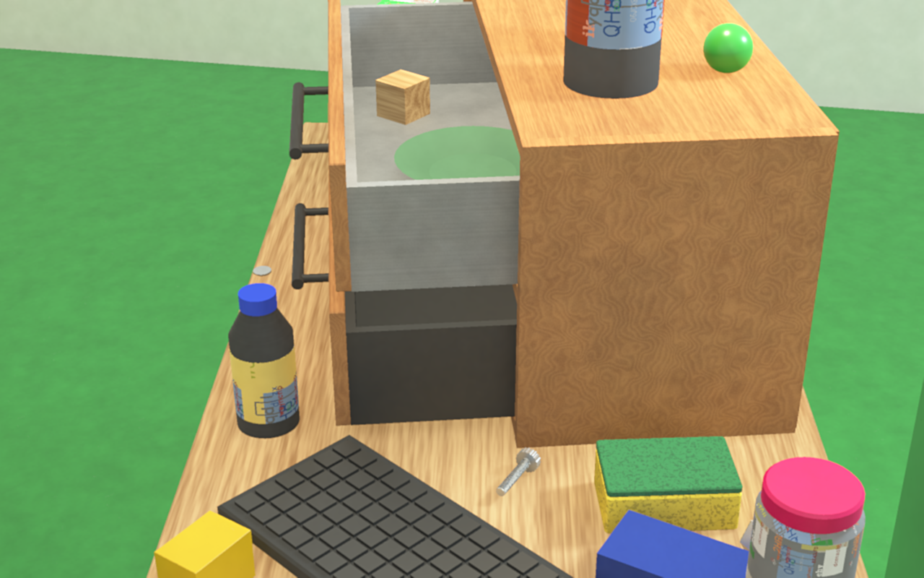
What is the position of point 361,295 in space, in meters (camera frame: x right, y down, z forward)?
(-0.095, 0.006, 1.271)

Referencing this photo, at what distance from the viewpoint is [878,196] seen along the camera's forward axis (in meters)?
3.546

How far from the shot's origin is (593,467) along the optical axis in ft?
3.500

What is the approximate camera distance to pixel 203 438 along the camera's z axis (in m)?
1.103

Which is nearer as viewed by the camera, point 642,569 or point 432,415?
point 642,569

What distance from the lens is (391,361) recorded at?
1.066m

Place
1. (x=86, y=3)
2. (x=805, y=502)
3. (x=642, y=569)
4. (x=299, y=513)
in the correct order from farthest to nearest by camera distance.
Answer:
(x=86, y=3), (x=299, y=513), (x=642, y=569), (x=805, y=502)

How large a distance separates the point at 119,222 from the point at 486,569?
2.666m

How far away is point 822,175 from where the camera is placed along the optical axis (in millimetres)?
992

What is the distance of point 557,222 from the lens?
99.1cm

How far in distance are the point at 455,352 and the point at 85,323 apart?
209.5 centimetres

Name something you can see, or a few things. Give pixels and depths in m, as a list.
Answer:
- plate (460, 154): 1.240 m
- bottle (263, 365): 1.067 m

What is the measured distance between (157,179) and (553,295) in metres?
2.795

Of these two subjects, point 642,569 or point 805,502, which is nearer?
point 805,502

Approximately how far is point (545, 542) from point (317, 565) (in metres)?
0.169

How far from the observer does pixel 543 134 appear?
98.1cm

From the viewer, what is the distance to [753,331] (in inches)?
41.49

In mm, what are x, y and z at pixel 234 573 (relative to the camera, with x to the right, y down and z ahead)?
(-158, 197, 935)
